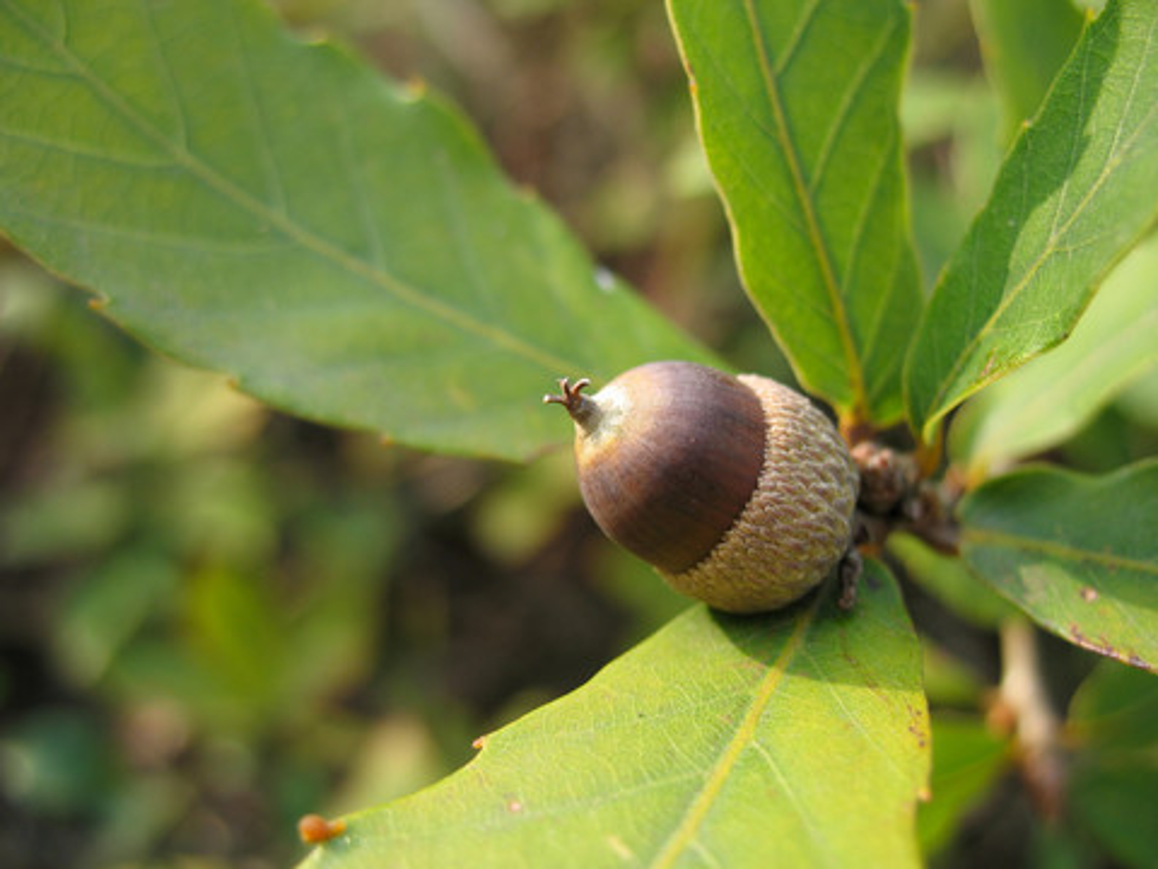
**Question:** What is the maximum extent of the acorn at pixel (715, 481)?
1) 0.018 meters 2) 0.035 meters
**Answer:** 1)

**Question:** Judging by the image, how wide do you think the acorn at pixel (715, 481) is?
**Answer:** 0.012 meters

